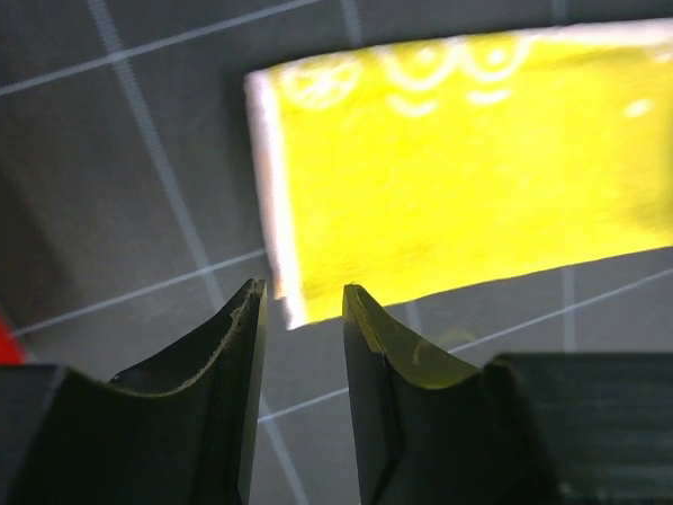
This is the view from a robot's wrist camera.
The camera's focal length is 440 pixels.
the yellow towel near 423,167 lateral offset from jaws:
Right by 5.8 centimetres.
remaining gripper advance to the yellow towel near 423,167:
8.3 centimetres.
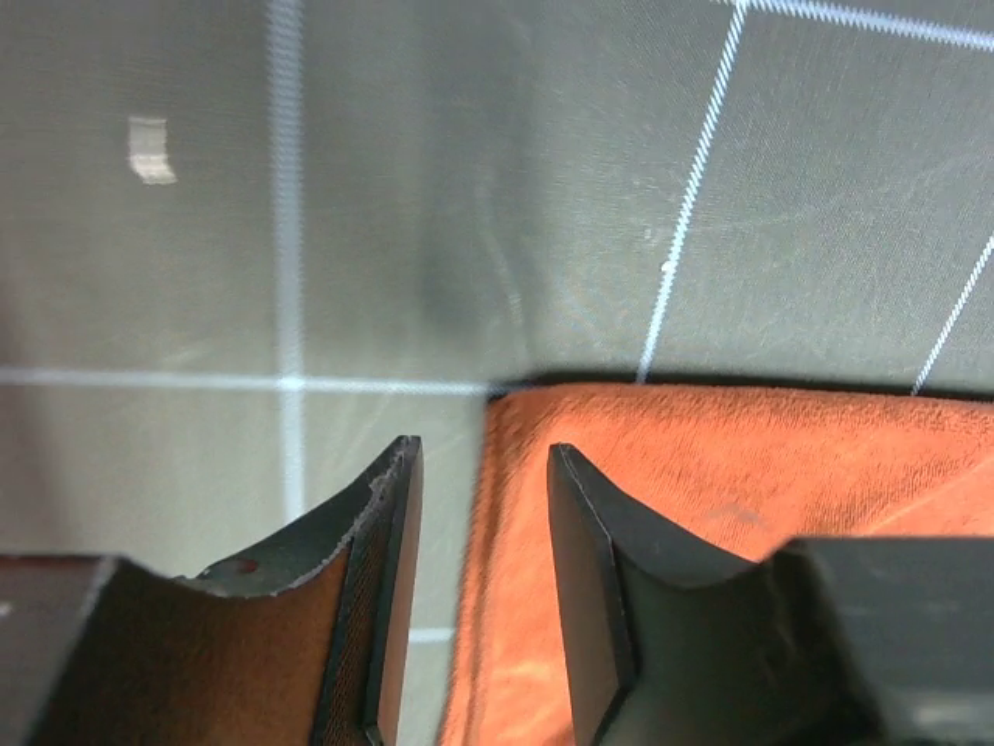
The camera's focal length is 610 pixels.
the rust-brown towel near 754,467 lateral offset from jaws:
Right by 9.1 centimetres.
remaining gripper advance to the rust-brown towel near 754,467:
2.7 centimetres.
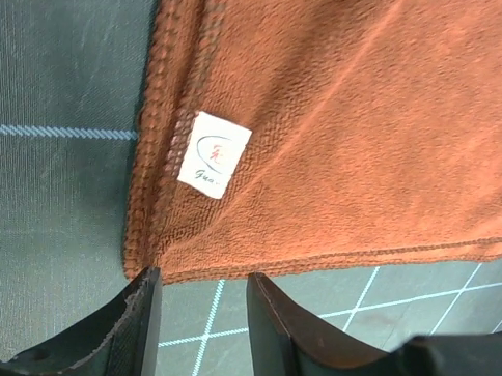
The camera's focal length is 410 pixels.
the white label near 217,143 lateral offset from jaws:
Right by 0.5 centimetres.
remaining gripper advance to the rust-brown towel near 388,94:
5.9 centimetres.
